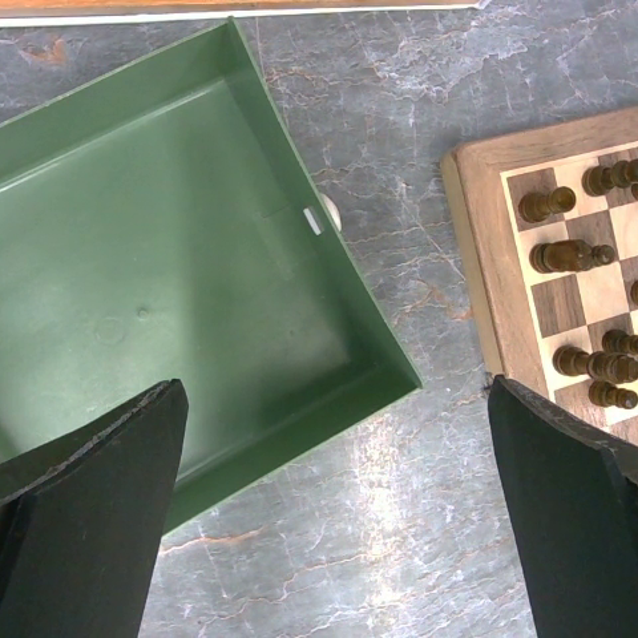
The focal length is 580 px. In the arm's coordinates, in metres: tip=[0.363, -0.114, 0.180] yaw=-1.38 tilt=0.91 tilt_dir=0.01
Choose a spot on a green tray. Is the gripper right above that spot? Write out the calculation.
Green tray: pixel (87, 259)
Where the gripper would land: (270, 357)
Error right in the image ≈ -0.093 m
Error up in the image ≈ 0.051 m
Image right, in the arm's axes = (cos(yaw), sin(yaw)) = (cos(-1.38), sin(-1.38)) = (0.190, -0.982)
Image up, in the arm's axes = (-sin(yaw), cos(yaw)) = (0.982, 0.190)
Move = error right * image right + error up * image up = -0.093 * (0.190, -0.982) + 0.051 * (0.982, 0.190) = (0.032, 0.101) m
Goal = tip + move = (0.363, -0.114) + (0.032, 0.101) = (0.395, -0.013) m
Distance to move = sqrt(0.032^2 + 0.101^2) = 0.106 m
Lined up (within 0.02 m)? 0.106 >= 0.02, so no
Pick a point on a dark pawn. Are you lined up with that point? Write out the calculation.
Dark pawn: pixel (540, 205)
Where the gripper would land: (270, 357)
Error right in the image ≈ 0.142 m
Error up in the image ≈ 0.083 m
Image right, in the arm's axes = (cos(yaw), sin(yaw)) = (cos(-1.38), sin(-1.38)) = (0.190, -0.982)
Image up, in the arm's axes = (-sin(yaw), cos(yaw)) = (0.982, 0.190)
Move = error right * image right + error up * image up = 0.142 * (0.190, -0.982) + 0.083 * (0.982, 0.190) = (0.108, -0.124) m
Goal = tip + move = (0.363, -0.114) + (0.108, -0.124) = (0.471, -0.238) m
Distance to move = sqrt(0.108^2 + (-0.124)^2) = 0.164 m
Lined up (within 0.02 m)? 0.164 >= 0.02, so no
